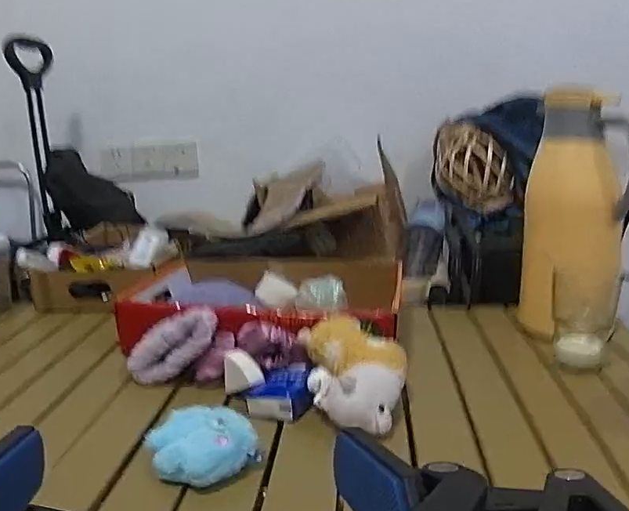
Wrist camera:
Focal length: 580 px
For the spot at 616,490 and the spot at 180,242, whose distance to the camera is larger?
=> The spot at 180,242.
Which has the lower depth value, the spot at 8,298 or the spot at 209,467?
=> The spot at 209,467.
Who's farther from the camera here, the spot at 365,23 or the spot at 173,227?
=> The spot at 365,23.
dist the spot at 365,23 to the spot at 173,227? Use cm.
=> 69.9 cm.
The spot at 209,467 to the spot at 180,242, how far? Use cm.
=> 71.4 cm.
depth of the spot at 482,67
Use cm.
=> 133.5 cm.
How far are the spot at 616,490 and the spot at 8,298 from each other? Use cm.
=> 92.0 cm.
